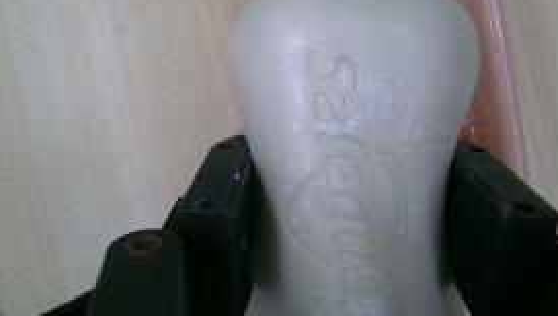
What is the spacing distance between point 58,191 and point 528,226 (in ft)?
0.569

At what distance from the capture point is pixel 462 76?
2.95 inches

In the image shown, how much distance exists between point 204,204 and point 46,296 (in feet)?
0.481

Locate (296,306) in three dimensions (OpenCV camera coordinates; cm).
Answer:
(0.3, 2.5, 7.6)

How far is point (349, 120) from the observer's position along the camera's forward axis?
2.86 inches

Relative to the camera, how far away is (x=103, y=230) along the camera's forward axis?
0.184 m

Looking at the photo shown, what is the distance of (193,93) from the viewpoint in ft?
0.601

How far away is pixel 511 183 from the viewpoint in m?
0.073

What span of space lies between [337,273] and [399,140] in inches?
0.96

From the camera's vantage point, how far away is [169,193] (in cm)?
18.4

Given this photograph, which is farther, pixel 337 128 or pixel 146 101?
pixel 146 101

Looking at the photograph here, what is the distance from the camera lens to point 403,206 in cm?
7.5

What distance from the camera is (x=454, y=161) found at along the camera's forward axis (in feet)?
0.271

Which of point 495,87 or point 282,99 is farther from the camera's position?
point 495,87

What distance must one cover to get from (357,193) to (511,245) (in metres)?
0.025

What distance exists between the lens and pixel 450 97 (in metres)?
0.075

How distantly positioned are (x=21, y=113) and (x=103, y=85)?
35mm

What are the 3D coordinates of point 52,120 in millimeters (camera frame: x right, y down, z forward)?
(-92, -16, 184)

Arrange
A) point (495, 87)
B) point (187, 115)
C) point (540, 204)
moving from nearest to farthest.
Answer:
point (540, 204)
point (495, 87)
point (187, 115)

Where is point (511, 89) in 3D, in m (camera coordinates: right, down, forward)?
(0.081, -0.024, 0.149)

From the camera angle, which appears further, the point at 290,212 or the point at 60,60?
the point at 60,60

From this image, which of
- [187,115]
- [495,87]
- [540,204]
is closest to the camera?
[540,204]
